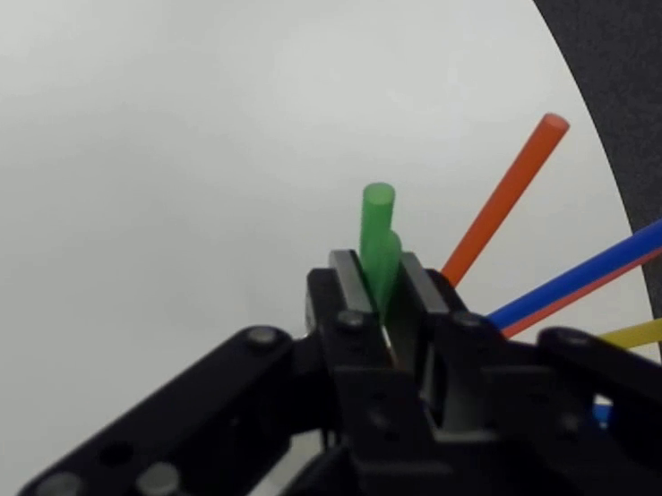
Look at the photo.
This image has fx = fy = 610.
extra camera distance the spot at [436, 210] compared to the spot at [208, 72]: 69 millimetres
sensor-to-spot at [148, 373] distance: 328 millimetres
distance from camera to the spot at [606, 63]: 1915 millimetres
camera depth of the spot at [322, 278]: 157 millimetres
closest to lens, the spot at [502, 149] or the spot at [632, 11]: The spot at [502, 149]
